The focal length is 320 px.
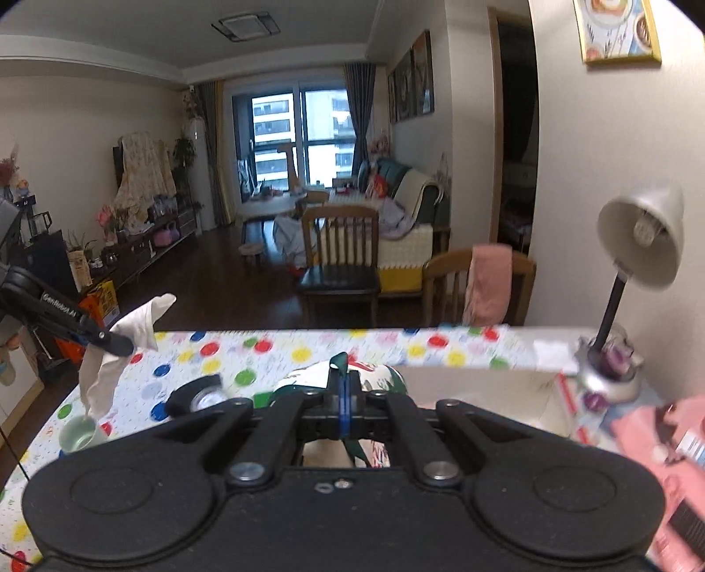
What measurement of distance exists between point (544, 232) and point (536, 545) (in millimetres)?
1182

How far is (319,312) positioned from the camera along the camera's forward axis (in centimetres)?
215.7

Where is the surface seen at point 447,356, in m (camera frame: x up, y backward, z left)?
(-0.112, -0.628, -0.204)

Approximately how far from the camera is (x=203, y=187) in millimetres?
4266

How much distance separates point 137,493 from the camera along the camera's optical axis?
4.2 cm

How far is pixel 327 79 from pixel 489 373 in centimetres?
487.4

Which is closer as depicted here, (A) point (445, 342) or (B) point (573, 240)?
(A) point (445, 342)

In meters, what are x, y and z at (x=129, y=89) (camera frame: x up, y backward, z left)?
(2.467, -2.629, 2.519)

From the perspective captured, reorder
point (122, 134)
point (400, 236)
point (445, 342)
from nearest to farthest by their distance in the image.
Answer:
1. point (445, 342)
2. point (400, 236)
3. point (122, 134)

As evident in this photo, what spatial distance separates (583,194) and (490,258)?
1.346ft

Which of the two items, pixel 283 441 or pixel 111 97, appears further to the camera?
pixel 111 97

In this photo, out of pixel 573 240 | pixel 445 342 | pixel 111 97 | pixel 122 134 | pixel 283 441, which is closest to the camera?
pixel 283 441

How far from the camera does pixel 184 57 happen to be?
2929 millimetres

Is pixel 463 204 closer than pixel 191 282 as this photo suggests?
Yes

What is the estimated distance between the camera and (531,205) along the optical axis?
2981 millimetres

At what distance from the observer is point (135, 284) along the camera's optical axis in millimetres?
2897

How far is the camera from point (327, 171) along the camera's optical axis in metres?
4.689

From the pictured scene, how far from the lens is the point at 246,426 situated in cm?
8.2

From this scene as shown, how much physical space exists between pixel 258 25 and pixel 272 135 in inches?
83.66

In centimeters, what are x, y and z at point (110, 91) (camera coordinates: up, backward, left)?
(226.4, -233.3, 253.7)

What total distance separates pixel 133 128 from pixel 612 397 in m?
4.448

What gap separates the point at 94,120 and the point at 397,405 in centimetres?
378.7

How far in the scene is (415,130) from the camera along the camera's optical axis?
2.697 meters
